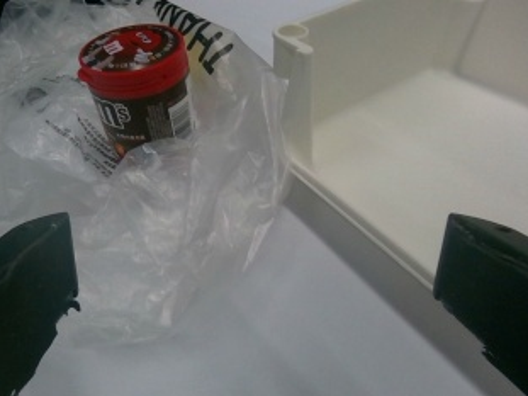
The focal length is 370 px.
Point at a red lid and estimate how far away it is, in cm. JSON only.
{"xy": [133, 58], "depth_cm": 20.7}
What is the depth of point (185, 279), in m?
0.169
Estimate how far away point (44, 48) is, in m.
0.327
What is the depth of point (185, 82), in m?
0.228
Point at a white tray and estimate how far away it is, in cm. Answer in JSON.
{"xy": [433, 106], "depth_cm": 27.2}
